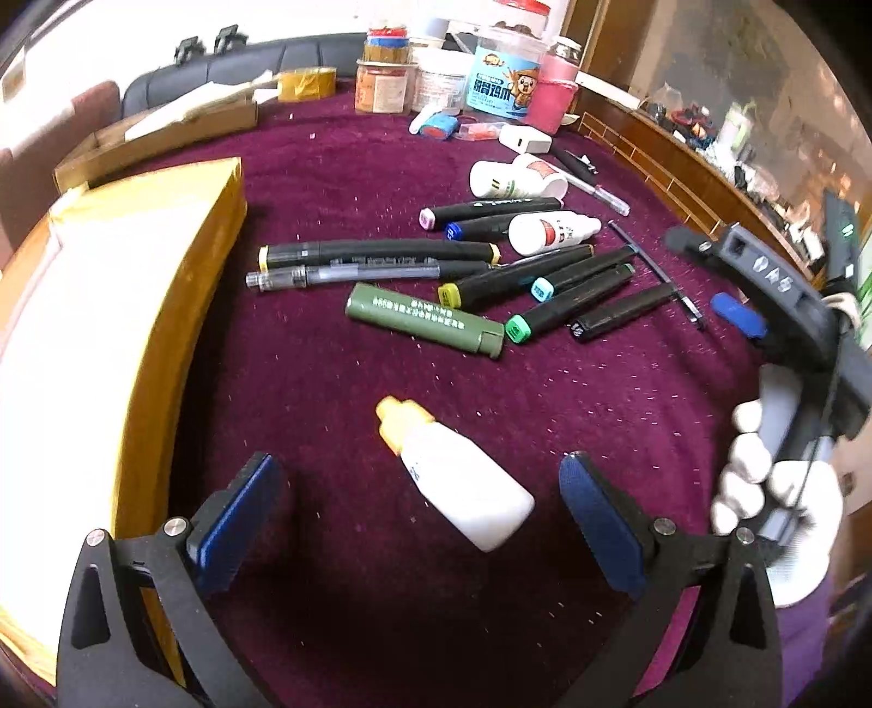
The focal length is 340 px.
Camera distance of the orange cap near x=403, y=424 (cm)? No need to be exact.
12 cm
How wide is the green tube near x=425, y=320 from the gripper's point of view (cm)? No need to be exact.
2 cm
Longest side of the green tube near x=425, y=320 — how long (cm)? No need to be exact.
8 cm
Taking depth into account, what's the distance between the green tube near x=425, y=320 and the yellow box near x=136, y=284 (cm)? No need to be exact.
18 cm
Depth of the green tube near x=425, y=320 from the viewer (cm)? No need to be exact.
16 cm
